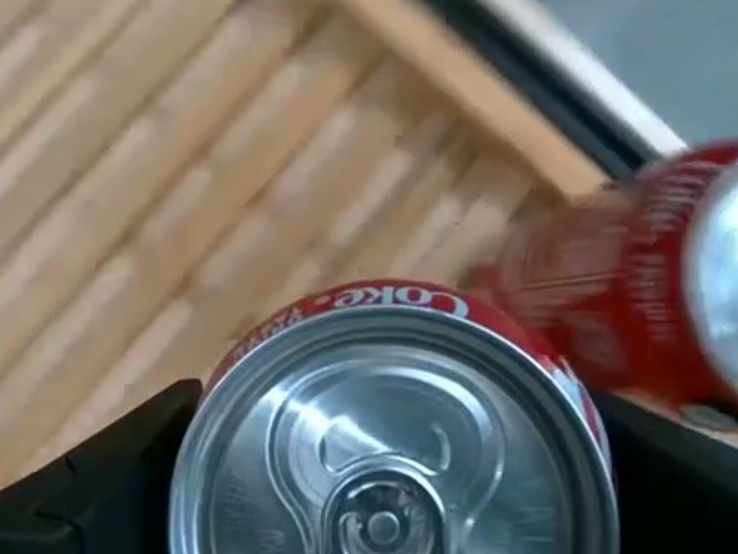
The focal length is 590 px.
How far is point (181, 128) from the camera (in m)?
0.223
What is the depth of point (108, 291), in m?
0.219
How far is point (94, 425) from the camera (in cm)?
21.7
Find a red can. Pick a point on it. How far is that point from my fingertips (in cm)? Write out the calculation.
Where the fingertips would meet: pixel (398, 403), depth ≈ 10.9 cm
Red can: pixel (397, 459), depth ≈ 7.6 cm
Forward = object depth − fingertip depth = 7.6 − 10.9 = -3.3 cm
Right of the fingertips ≈ -0.3 cm
Down from the fingertips ≈ 0.2 cm
Straight-line distance = √(forward² + right² + down²) = √((-3.3)² + (-0.3)² + 0.2²) = 3.3 cm
